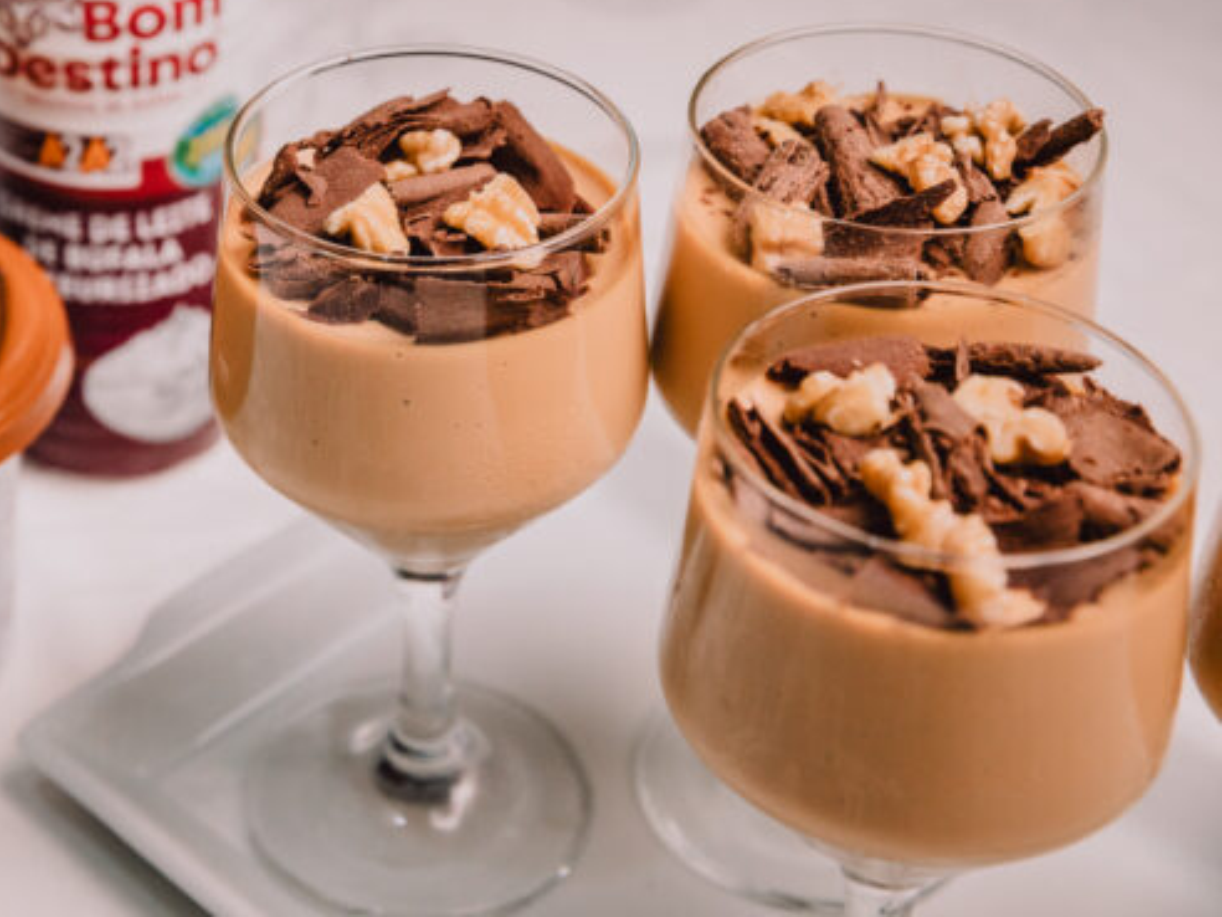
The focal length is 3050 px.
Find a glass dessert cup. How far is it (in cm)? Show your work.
Position in the image: (776, 279)
Opposite edges: (694, 868), (917, 33)
Size in the image = sqrt((917 - 694)^2 + (868 - 33)^2) = 864 px
Real size ≈ 16.6 cm
Distance = focal length * real size / size in the image = 3050 * 16.6 / 864 = 58.6 cm
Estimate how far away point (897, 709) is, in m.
0.480
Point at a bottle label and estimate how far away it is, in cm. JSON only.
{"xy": [110, 140], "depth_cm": 65.7}
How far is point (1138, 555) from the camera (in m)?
0.473
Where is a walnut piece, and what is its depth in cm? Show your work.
Position in the image: (950, 540)
Opposite edges: (868, 453), (1024, 625)
Size in the image = sqrt((1024 - 868)^2 + (625 - 453)^2) = 232 px
Real size ≈ 3.6 cm
Distance = focal length * real size / size in the image = 3050 * 3.6 / 232 = 47.3 cm
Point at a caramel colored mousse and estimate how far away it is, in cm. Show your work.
Position in the image: (930, 607)
Opposite edges: (895, 339), (969, 866)
Size in the image = sqrt((969 - 895)^2 + (866 - 339)^2) = 532 px
Real size ≈ 8.5 cm
Distance = focal length * real size / size in the image = 3050 * 8.5 / 532 = 48.7 cm
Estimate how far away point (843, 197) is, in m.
0.566
